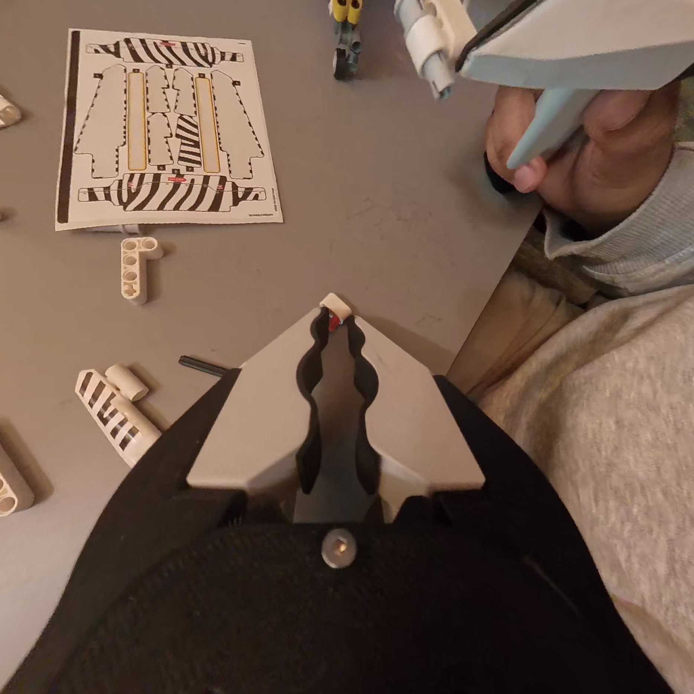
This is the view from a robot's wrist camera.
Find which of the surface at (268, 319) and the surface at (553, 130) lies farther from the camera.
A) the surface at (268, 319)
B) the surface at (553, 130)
A)
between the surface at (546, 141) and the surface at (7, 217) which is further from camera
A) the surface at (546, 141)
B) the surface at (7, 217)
B)
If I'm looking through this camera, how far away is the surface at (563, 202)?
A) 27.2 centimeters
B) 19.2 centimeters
B)
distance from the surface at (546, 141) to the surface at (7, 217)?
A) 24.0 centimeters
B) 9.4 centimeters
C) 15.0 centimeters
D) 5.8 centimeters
A)
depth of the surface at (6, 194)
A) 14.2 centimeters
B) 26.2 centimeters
A)
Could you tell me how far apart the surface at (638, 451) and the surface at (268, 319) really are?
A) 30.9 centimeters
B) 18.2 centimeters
B)
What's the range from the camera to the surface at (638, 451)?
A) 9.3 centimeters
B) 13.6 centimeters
B)
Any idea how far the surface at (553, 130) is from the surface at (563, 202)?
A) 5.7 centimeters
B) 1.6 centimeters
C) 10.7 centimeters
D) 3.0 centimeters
C)
